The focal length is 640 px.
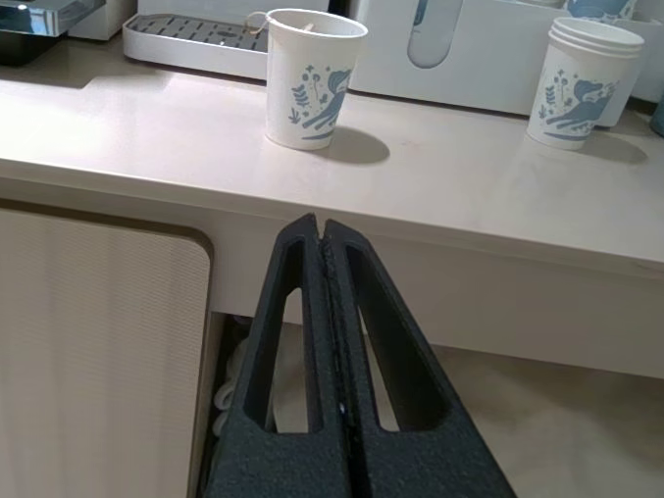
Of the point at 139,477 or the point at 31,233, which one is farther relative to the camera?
the point at 139,477

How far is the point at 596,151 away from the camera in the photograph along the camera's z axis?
61.8 cm

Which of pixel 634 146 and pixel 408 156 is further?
pixel 634 146

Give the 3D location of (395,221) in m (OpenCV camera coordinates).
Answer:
(0.040, -0.019, 0.427)

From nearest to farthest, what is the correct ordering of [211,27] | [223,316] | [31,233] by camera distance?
[31,233], [223,316], [211,27]

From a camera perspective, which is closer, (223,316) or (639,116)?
(223,316)

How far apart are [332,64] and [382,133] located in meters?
0.111

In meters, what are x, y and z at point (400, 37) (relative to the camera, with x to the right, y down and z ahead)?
(0.061, -0.194, 0.601)

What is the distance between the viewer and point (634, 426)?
0.736 m

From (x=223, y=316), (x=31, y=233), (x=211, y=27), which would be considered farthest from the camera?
(x=211, y=27)

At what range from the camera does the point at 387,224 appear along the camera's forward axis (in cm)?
42.8

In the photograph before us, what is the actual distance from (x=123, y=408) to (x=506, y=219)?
33.2cm

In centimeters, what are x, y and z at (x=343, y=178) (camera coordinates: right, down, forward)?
(0.7, -5.0, 46.2)

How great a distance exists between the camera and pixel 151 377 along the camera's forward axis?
0.489m

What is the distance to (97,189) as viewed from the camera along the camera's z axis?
408 mm

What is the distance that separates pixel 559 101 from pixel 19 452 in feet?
1.860

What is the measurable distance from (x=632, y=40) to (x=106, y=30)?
1.567 ft

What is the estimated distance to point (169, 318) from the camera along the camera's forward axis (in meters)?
0.458

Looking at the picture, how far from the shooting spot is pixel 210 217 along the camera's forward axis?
427mm

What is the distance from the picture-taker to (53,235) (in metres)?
0.419

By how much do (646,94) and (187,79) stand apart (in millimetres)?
499

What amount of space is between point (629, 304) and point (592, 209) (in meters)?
0.076

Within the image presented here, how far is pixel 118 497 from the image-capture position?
0.570 m
